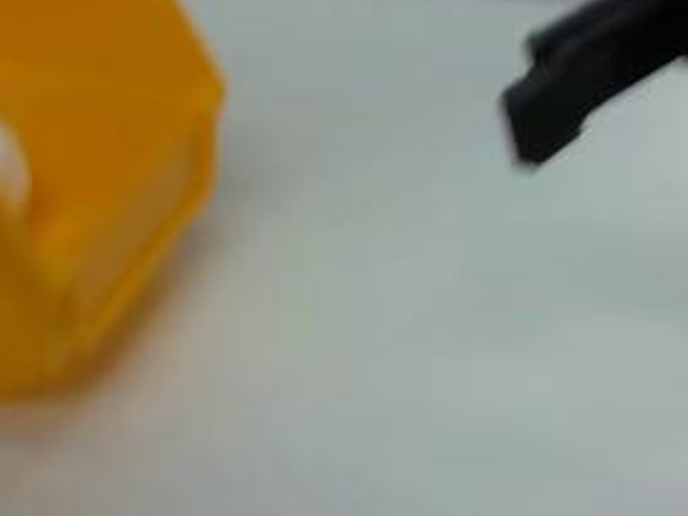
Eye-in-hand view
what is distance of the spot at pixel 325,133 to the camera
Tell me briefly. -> Roughly 62.2 centimetres.
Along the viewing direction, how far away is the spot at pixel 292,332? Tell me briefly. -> Depth: 49.2 centimetres.
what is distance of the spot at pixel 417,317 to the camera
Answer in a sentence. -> I'd estimate 50.1 centimetres.
